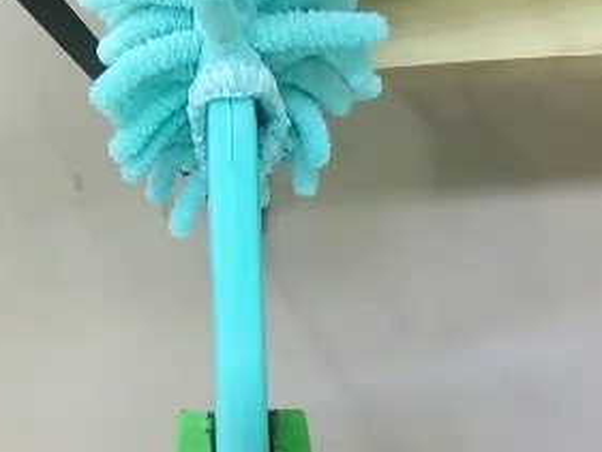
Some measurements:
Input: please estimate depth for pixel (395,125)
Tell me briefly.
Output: Roughly 15.9 inches from the viewpoint.
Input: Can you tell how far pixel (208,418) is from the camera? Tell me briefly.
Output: I'd say 5.4 inches.
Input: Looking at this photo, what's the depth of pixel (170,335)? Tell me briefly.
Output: The depth is 15.5 inches.
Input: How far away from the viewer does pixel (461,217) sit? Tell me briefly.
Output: That's 15.2 inches.
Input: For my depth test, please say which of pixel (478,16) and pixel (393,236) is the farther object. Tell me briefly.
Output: Pixel (393,236), it's more distant.
